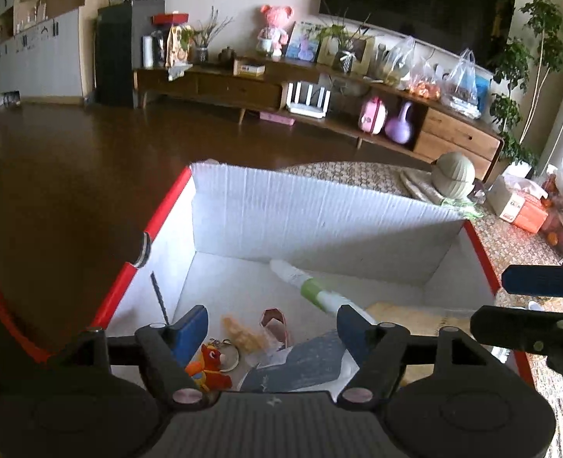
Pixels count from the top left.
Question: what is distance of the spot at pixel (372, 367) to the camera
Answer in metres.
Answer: roughly 0.072 metres

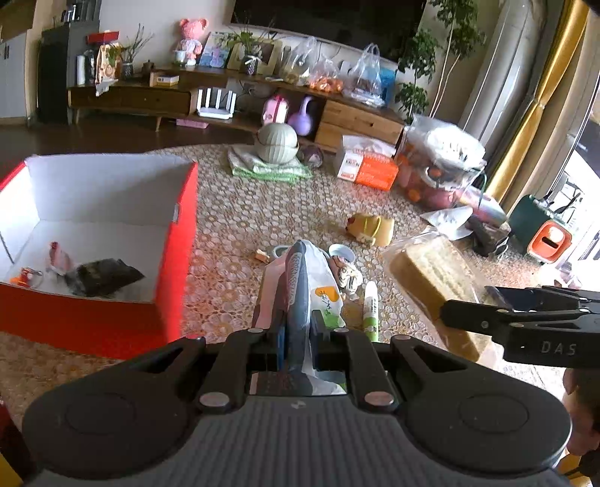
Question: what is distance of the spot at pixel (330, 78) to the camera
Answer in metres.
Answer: roughly 1.480 metres

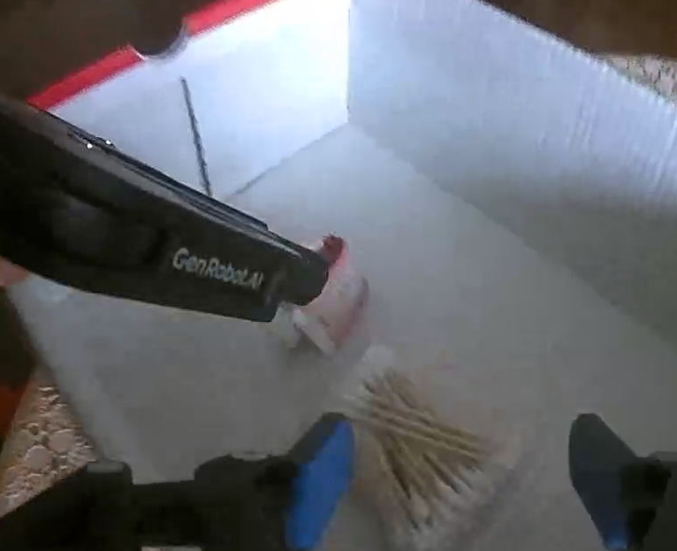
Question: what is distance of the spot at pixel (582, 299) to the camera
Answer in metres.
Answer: roughly 0.280 metres

